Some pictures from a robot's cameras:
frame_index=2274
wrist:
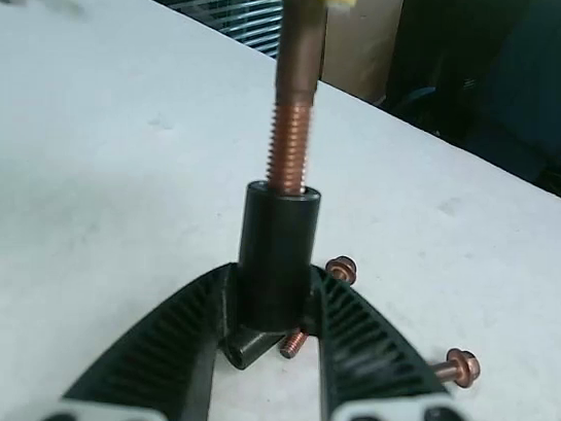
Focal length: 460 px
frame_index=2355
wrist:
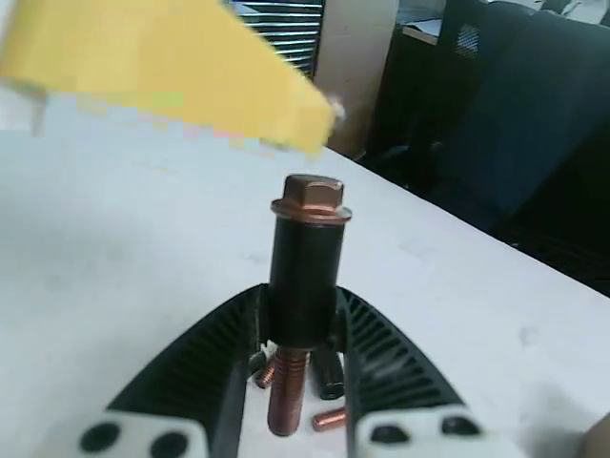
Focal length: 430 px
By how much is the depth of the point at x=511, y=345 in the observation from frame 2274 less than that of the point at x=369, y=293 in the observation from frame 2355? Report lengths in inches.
2.1 inches
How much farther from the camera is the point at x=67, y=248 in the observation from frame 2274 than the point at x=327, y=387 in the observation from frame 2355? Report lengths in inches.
1.6 inches
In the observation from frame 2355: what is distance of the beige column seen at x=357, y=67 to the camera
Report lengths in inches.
46.0 inches
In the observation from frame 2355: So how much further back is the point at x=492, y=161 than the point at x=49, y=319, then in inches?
7.9 inches
